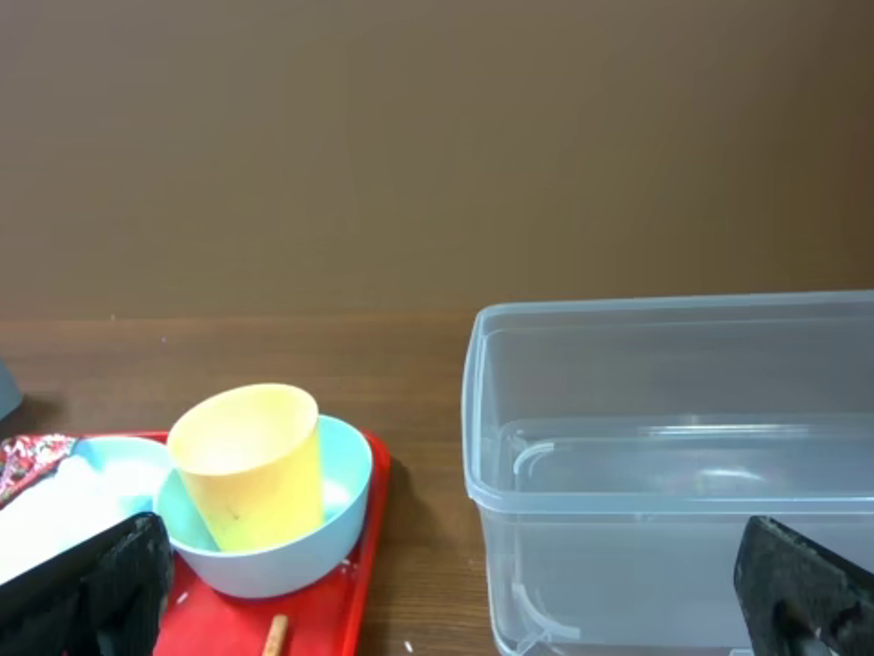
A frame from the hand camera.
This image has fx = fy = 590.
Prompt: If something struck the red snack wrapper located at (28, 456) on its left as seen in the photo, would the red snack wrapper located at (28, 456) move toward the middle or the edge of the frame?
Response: The middle.

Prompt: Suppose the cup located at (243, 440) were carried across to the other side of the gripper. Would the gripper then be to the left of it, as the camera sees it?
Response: Yes.

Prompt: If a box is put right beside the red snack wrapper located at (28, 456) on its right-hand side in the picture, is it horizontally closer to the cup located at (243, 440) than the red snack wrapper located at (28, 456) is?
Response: Yes.

